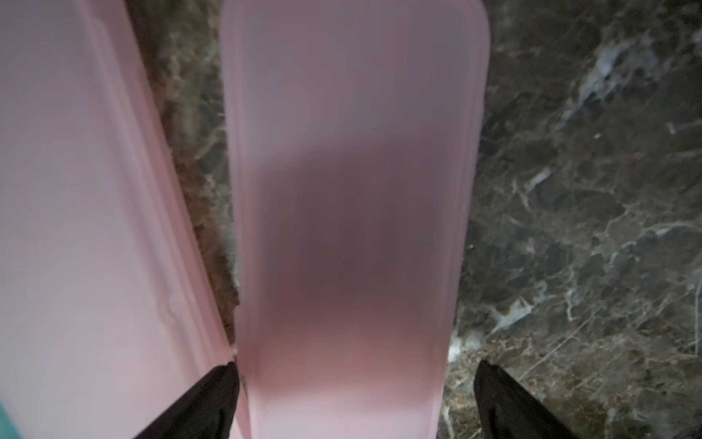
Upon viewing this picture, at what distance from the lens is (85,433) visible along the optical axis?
124 mm

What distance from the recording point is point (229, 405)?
0.292ft

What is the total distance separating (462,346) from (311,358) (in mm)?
68

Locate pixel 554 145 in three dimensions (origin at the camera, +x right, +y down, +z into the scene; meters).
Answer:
(0.076, -0.026, 0.099)

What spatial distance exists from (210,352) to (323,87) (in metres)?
0.11

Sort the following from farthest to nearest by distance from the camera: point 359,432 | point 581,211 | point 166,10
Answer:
point 359,432
point 581,211
point 166,10

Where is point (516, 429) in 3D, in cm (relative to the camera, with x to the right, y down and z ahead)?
(4.5, 5.3, 7.1)

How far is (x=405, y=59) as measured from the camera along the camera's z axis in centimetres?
9.0

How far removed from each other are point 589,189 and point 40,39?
19.6cm

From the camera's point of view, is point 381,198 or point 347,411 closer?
point 381,198

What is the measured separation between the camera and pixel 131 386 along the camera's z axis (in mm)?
118

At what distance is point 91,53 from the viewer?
8.5 cm

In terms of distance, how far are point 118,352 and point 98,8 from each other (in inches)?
4.69

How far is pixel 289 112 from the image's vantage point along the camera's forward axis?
0.09m

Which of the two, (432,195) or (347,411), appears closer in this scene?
(432,195)

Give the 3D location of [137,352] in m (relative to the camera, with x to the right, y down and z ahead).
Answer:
(-0.091, 0.053, 0.114)

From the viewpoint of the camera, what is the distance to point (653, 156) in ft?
0.33

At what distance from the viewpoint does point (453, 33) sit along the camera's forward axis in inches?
3.48

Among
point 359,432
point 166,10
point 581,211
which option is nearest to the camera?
point 166,10

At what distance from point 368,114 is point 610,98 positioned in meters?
0.09

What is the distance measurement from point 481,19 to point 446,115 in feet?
0.10

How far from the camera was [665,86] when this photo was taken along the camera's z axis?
9.5cm

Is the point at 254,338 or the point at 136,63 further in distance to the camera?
the point at 254,338
